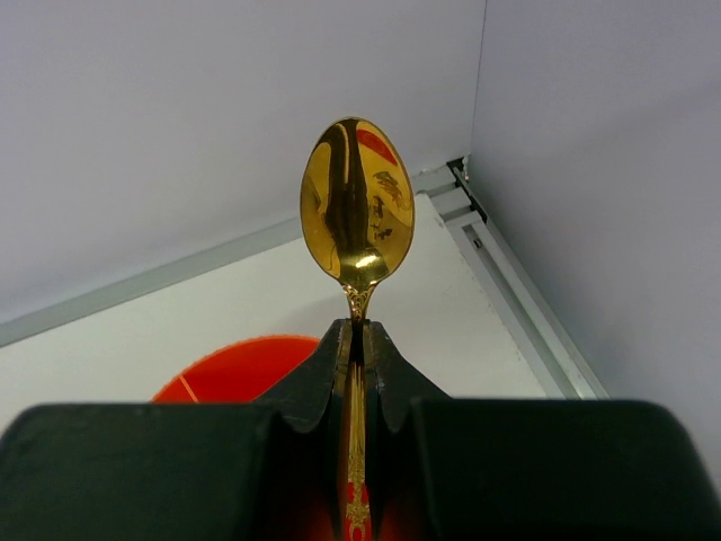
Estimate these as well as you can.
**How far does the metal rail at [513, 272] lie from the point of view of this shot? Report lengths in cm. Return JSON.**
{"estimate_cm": 35.0}

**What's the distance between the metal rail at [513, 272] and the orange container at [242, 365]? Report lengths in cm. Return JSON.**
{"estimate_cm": 22.8}

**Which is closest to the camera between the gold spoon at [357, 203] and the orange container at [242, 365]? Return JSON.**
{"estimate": "gold spoon"}

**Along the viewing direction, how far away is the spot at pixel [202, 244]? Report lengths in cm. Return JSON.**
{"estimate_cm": 37.8}

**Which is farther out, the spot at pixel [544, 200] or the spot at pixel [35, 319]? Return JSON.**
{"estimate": "spot at pixel [35, 319]"}

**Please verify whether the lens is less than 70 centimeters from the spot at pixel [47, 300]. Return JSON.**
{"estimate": true}

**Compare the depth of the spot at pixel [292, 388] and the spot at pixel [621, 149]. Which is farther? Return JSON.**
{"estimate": "spot at pixel [621, 149]"}

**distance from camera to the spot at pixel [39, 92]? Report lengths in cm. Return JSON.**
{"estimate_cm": 24.4}

